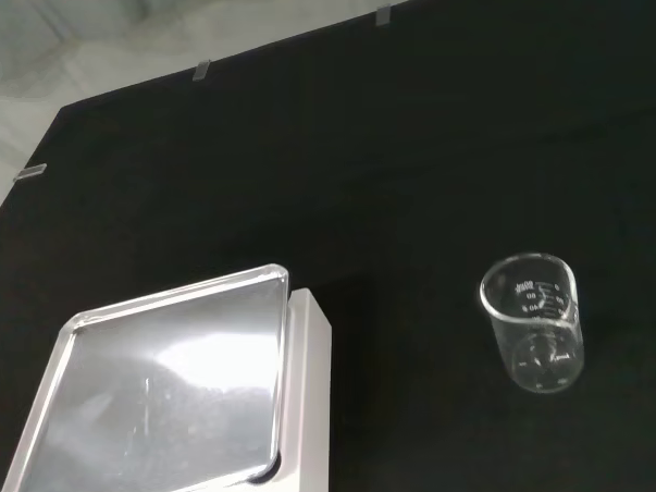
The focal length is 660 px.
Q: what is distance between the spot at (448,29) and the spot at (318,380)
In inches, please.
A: 19.1 inches.
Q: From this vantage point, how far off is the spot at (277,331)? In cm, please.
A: 43.1 centimetres.
